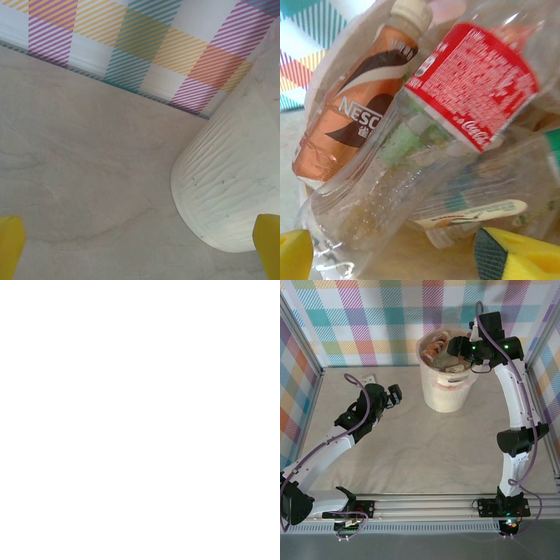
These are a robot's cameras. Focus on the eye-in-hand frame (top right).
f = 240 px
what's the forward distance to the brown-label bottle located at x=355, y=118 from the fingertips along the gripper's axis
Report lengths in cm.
Estimated 10.1 cm.
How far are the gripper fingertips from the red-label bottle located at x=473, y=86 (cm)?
I estimate 8.2 cm.
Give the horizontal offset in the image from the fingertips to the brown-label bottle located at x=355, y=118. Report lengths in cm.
It comes to 2.7 cm to the left.
